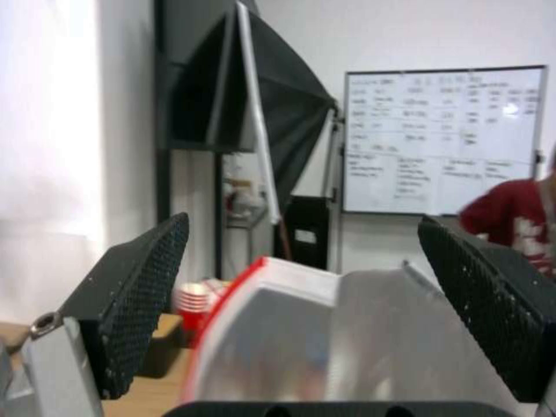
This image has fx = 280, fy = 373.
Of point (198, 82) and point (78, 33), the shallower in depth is point (78, 33).
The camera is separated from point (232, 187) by 1.99 metres.
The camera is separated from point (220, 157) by 1.34 metres.
